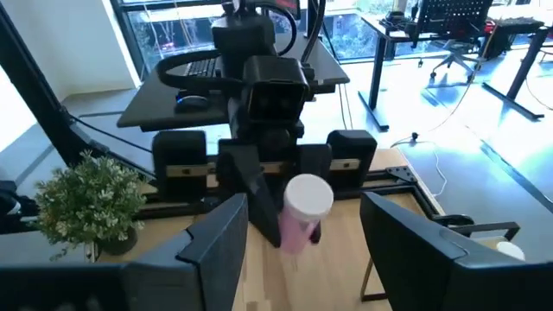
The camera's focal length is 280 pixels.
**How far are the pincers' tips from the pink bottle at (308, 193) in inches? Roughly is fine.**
approx. 2 inches

